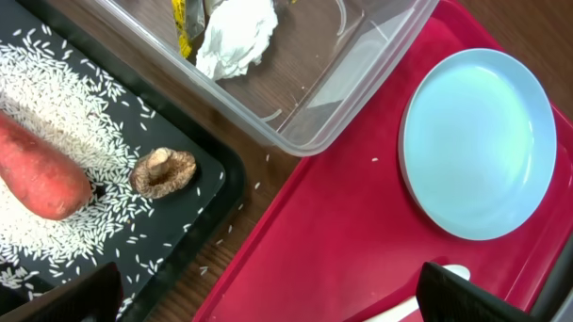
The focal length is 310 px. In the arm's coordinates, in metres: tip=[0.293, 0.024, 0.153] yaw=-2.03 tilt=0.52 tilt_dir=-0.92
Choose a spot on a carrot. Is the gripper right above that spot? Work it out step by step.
Carrot: at (46, 180)
Where the gripper would land: (223, 212)
Gap right in the image ≈ -0.112 m
Gap up in the image ≈ 0.026 m
Image right, in the arm's axes = (cos(yaw), sin(yaw)) = (cos(-2.03), sin(-2.03)) = (-0.443, -0.896)
Image up, in the arm's axes = (-sin(yaw), cos(yaw)) = (0.896, -0.443)
Move = gap right * image right + gap up * image up = -0.112 * (-0.443, -0.896) + 0.026 * (0.896, -0.443) = (0.073, 0.089) m
Goal = tip + move = (0.293, 0.024) + (0.073, 0.089) = (0.366, 0.113) m
Length of the move = sqrt(0.073^2 + 0.089^2) = 0.115 m
Lined up (within 0.02 m)? 0.115 >= 0.02, so no
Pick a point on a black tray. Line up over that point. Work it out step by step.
Black tray: at (182, 133)
Where the gripper would land: (223, 212)
Gap right in the image ≈ -0.032 m
Gap up in the image ≈ 0.063 m
Image right, in the arm's axes = (cos(yaw), sin(yaw)) = (cos(-2.03), sin(-2.03)) = (-0.443, -0.896)
Image up, in the arm's axes = (-sin(yaw), cos(yaw)) = (0.896, -0.443)
Move = gap right * image right + gap up * image up = -0.032 * (-0.443, -0.896) + 0.063 * (0.896, -0.443) = (0.071, 0.001) m
Goal = tip + move = (0.293, 0.024) + (0.071, 0.001) = (0.364, 0.025) m
Length of the move = sqrt(0.071^2 + 0.001^2) = 0.071 m
Lined up to begin with (within 0.02 m)? 0.071 >= 0.02, so no
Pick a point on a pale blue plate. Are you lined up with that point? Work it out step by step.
Pale blue plate: at (477, 149)
Where the gripper would land: (223, 212)
Gap right in the image ≈ 0.261 m
Gap up in the image ≈ 0.059 m
Image right, in the arm's axes = (cos(yaw), sin(yaw)) = (cos(-2.03), sin(-2.03)) = (-0.443, -0.896)
Image up, in the arm's axes = (-sin(yaw), cos(yaw)) = (0.896, -0.443)
Move = gap right * image right + gap up * image up = 0.261 * (-0.443, -0.896) + 0.059 * (0.896, -0.443) = (-0.063, -0.260) m
Goal = tip + move = (0.293, 0.024) + (-0.063, -0.260) = (0.230, -0.236) m
Length of the move = sqrt((-0.063)^2 + (-0.260)^2) = 0.268 m
Lined up (within 0.02 m)? 0.268 >= 0.02, so no
